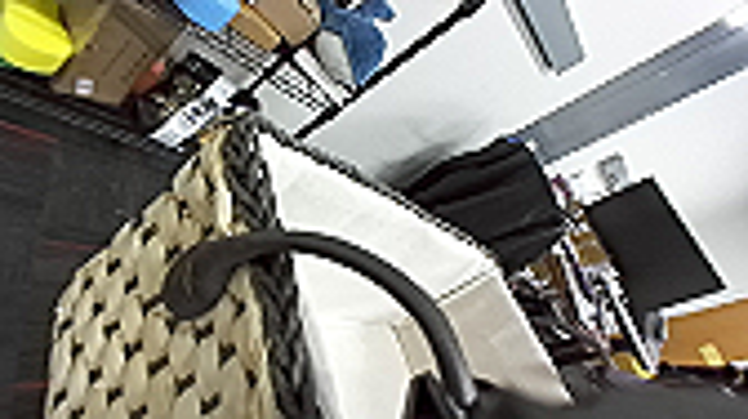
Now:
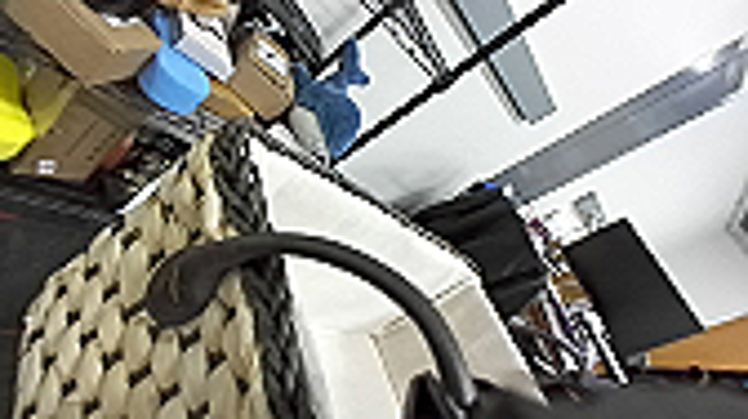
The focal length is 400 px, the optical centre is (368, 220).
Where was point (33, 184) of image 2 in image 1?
[73, 104]
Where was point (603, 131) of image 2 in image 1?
[631, 86]
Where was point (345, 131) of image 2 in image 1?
[370, 56]
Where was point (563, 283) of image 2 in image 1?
[583, 243]
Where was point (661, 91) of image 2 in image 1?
[694, 44]
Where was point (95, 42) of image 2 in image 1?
out of view
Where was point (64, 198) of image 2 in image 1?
[101, 119]
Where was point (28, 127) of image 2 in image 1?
[68, 43]
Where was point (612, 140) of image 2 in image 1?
[641, 96]
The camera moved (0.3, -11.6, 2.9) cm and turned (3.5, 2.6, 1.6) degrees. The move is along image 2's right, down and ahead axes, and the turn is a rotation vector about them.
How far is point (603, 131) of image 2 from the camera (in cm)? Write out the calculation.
In image 1: (631, 86)
Lens distortion: small
With the camera's turn undone = (631, 86) rotated by (-3.5, -2.6, -1.6) degrees = (598, 109)
Disparity in y = 109 − 131 = -22 px
Pixels from centre = 109 − 220 = -111 px
Depth = (focal length × move down − pixels from centre × move ahead) / disparity = (400 × (-11.6) − (-111) × 2.9) / (-22) = (-4640 − (-321.9)) / (-22) = -4318.1 / (-22) = 196.3 cm
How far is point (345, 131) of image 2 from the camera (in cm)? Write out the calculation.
In image 1: (370, 56)
Lens distortion: small
With the camera's turn undone = (370, 56) rotated by (-3.5, -2.6, -1.6) degrees = (348, 84)
Disparity in y = 84 − 131 = -47 px
Pixels from centre = 84 − 220 = -136 px
Depth = (focal length × move down − pixels from centre × move ahead) / disparity = (400 × (-11.6) − (-136) × 2.9) / (-47) = (-4640 − (-394.4)) / (-47) = -4245.6 / (-47) = 90.3 cm
